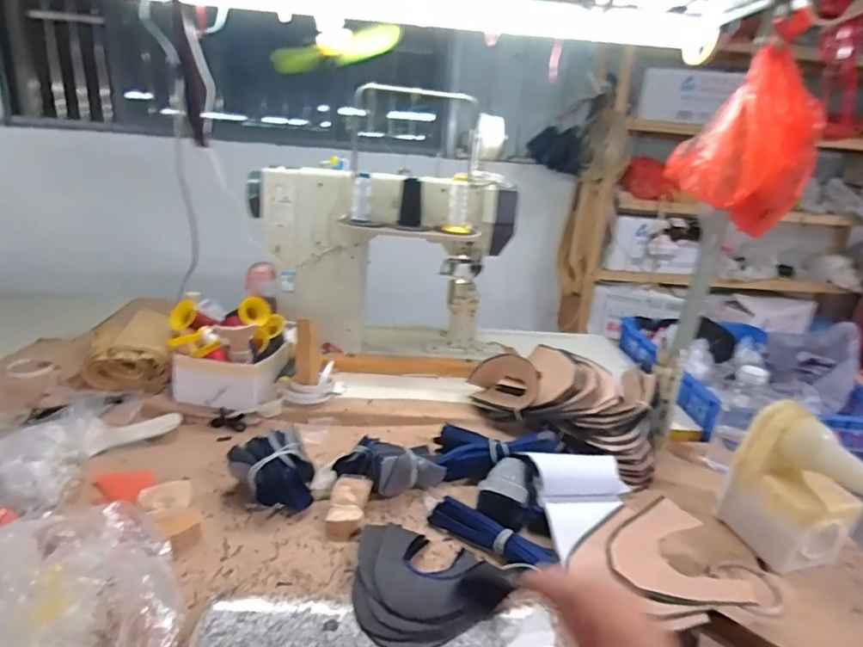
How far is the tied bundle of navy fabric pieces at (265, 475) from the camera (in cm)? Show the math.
Edge pixels: (228, 468), (315, 468)
Real span ≈ 13.1 cm
Span in the image = 315 − 228 = 87 px
Focal length ≈ 500 px
Depth = focal length × real span / span in the image = 500 × 13.1 / 87 = 75.3 cm
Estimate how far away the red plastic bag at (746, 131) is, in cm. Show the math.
Edge pixels: (793, 57), (679, 190)
Real span ≈ 28.0 cm
Span in the image = √((793 − 679)² + (190 − 57)²) = 175 px
Depth = focal length × real span / span in the image = 500 × 28.0 / 175 = 80.0 cm
